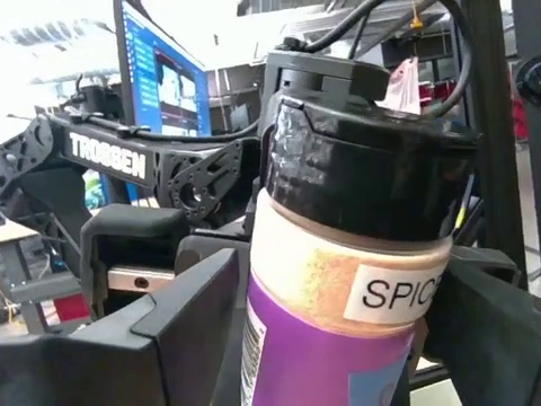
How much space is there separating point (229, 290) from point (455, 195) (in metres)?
0.059

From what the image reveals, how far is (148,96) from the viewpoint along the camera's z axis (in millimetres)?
827

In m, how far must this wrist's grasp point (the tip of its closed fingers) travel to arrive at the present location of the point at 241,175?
0.142

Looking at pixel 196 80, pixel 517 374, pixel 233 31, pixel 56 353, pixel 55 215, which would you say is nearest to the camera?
pixel 56 353

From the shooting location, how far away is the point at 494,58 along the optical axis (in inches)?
12.06

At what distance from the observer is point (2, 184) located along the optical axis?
36.9cm

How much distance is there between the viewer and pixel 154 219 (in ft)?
0.504

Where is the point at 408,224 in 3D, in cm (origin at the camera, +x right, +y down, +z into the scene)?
(2.7, 0.4, 6.9)

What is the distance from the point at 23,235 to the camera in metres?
1.792

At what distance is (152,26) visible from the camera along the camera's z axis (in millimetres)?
893

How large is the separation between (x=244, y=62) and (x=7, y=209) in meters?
4.349

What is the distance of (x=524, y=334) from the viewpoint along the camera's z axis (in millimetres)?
60

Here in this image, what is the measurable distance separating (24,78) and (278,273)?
5197 millimetres

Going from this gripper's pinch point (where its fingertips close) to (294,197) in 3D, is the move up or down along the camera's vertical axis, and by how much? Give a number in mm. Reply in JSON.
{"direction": "up", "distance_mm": 21}

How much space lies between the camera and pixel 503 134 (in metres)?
0.319

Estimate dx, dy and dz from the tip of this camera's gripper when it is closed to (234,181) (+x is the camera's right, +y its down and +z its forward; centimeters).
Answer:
(-3.9, -3.4, 13.2)

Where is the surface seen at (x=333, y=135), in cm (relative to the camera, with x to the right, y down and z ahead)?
(1.2, -1.3, 6.8)

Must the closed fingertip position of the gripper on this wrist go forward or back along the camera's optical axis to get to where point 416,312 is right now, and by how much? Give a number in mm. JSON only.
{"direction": "back", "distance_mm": 32}

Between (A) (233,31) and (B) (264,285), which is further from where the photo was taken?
(A) (233,31)

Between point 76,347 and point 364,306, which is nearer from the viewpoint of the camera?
point 76,347

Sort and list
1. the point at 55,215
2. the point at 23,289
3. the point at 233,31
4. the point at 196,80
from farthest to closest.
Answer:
the point at 233,31 > the point at 23,289 > the point at 196,80 > the point at 55,215

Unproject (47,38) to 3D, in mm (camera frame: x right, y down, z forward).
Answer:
(-2332, -1723, 3958)

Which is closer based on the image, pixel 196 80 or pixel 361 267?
pixel 361 267

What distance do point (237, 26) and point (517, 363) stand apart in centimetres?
445.9

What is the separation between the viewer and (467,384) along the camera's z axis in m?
0.078
